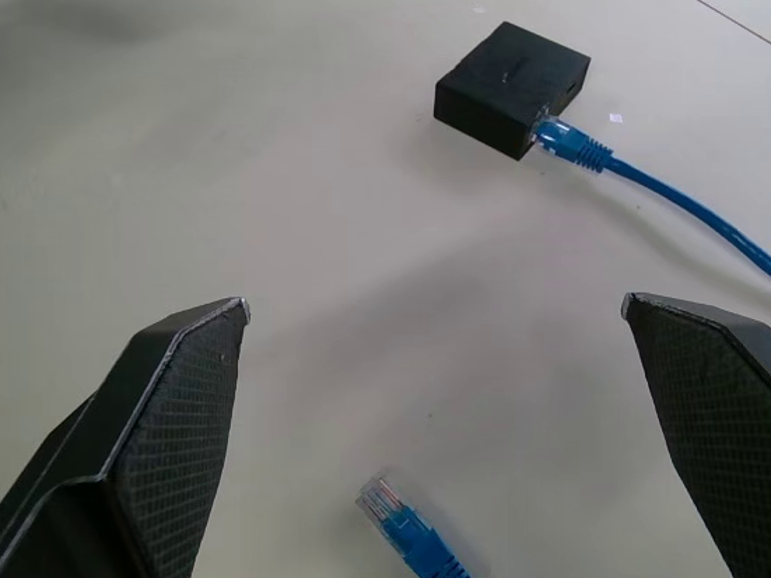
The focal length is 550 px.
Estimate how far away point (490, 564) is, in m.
0.129
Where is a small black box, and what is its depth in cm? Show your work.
Position in the image: (518, 77)
Endpoints: (461, 61), (559, 112)
Size in pixels = √((559 − 461)² + (112 − 61)²) = 110 px
True size ≈ 4.3 cm
Depth = focal length × true size ÷ size in pixels = 550 × 4.3 ÷ 110 = 21.5 cm
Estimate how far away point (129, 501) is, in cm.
5.9
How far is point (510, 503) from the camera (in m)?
0.134
